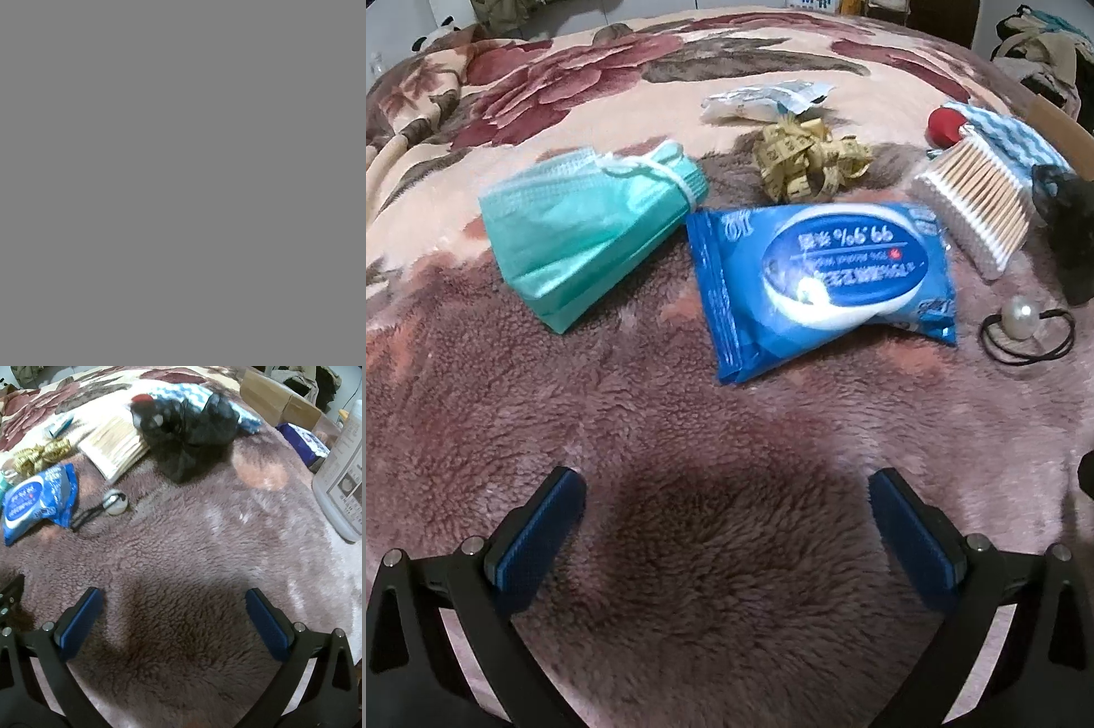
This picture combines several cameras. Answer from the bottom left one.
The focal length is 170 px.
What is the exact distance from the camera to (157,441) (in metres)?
0.117

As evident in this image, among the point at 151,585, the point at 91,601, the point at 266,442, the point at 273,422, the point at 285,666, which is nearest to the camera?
the point at 285,666

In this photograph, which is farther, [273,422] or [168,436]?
[273,422]

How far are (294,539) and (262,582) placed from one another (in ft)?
0.160

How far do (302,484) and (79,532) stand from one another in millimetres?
235

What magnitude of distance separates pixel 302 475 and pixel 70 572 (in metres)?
0.261

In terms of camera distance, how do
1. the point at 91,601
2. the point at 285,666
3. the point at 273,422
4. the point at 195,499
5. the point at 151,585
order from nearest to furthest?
the point at 285,666, the point at 91,601, the point at 151,585, the point at 195,499, the point at 273,422

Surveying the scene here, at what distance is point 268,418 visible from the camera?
205 mm

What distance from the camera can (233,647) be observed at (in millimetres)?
89

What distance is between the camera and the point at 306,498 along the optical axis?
13.7 centimetres

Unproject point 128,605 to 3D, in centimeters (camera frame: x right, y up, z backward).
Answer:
(-3.4, -3.8, -10.3)

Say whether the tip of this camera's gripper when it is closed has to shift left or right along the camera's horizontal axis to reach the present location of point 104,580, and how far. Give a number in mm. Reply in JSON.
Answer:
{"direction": "left", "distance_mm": 47}

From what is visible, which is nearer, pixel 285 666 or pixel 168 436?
pixel 285 666

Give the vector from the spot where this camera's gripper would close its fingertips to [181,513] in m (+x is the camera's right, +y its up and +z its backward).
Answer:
(0.006, 0.061, -0.004)

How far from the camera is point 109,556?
11.9 centimetres

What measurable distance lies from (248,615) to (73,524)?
0.544 ft

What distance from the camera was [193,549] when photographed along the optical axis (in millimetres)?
118

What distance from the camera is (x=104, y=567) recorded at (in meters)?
0.115

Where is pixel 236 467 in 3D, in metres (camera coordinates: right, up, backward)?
(0.056, 0.078, -0.150)

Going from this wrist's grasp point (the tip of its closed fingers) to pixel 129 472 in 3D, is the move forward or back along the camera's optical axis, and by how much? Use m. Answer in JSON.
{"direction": "forward", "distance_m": 0.032}

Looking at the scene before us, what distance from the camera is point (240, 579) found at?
0.107 meters

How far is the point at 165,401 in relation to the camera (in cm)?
11.0

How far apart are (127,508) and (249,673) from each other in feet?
0.528

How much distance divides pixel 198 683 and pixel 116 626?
65 millimetres

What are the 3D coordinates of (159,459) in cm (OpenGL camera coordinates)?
(-1.8, 7.8, -13.8)

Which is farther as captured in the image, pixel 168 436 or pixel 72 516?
pixel 72 516

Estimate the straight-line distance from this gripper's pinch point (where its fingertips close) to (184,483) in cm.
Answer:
9.5
